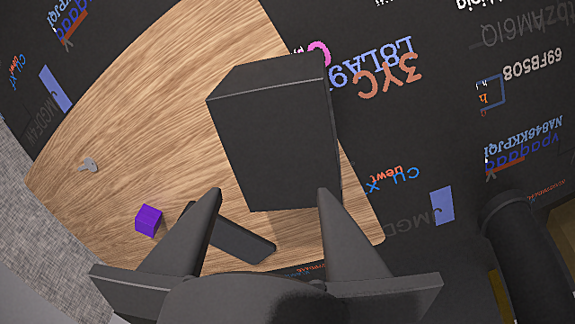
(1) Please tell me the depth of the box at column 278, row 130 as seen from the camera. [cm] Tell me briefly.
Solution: Approximately 19.7 centimetres.
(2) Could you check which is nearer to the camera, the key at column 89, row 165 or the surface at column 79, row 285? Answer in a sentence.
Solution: The key at column 89, row 165 is the nearer one.
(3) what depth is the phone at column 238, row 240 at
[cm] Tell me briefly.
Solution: About 40.0 centimetres.
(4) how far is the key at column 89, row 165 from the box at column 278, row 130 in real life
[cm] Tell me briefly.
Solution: roughly 33.3 centimetres
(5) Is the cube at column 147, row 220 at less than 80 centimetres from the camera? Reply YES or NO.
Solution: YES
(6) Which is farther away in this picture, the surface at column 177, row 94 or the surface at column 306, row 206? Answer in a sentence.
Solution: The surface at column 177, row 94 sits farther back.
